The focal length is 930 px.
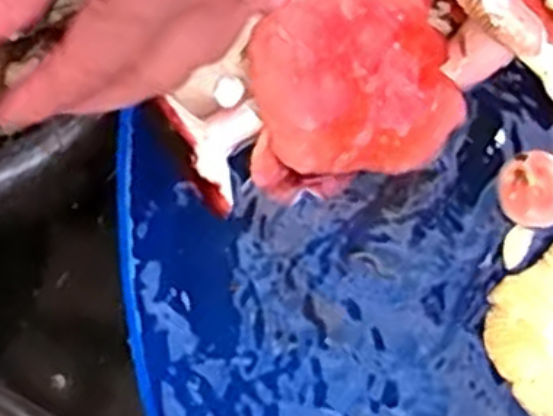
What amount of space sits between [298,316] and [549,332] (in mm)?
97

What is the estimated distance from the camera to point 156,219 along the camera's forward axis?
0.37 metres

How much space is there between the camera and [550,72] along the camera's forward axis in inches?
14.41

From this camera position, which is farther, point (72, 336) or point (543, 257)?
point (72, 336)

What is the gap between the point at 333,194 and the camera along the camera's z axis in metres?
0.38

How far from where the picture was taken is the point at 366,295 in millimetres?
359

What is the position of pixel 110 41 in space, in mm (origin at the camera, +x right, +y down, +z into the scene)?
(-47, -48, 265)

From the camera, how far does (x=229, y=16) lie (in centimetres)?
28.0

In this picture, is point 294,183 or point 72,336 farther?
point 72,336

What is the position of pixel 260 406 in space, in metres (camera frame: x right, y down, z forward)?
(-0.006, 0.074, 0.348)

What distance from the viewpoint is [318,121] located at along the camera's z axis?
0.36m

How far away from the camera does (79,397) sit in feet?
1.83

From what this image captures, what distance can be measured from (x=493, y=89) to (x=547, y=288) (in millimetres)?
86

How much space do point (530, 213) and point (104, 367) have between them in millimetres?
299

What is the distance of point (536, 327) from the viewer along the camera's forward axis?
0.35m

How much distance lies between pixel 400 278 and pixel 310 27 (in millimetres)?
105

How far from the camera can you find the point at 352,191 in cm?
37.8

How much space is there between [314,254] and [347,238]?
0.01 metres

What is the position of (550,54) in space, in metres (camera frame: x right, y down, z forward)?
(0.110, -0.061, 0.363)

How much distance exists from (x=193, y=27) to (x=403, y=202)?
0.13m

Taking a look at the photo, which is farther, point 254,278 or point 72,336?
point 72,336
